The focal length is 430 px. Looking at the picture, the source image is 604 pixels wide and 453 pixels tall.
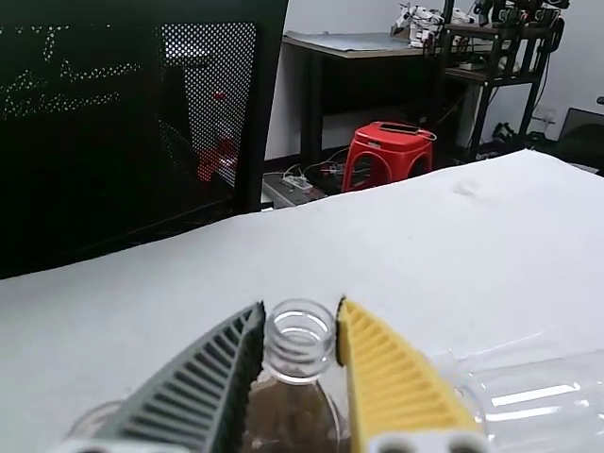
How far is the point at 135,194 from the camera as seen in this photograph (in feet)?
1.455

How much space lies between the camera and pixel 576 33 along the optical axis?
6.539ft

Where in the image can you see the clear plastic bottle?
(299, 369)

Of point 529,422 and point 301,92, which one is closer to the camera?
point 529,422

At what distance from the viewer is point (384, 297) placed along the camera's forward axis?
302 millimetres

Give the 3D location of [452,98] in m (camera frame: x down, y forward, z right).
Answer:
(-0.625, 2.072, 0.728)

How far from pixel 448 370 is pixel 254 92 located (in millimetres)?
341

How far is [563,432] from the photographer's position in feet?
0.694

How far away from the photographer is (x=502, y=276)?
0.327 meters

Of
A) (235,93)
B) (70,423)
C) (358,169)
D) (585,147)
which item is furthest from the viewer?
(358,169)

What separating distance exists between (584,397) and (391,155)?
1.422 m

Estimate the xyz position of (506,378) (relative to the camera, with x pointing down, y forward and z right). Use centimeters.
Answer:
(8.5, 24.0, 11.5)

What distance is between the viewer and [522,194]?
0.454 metres

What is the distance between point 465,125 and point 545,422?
2185mm

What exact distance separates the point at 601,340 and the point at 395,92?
207.9cm

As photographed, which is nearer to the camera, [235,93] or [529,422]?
[529,422]

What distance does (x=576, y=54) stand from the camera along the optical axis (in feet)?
6.627

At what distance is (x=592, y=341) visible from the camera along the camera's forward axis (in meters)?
0.269
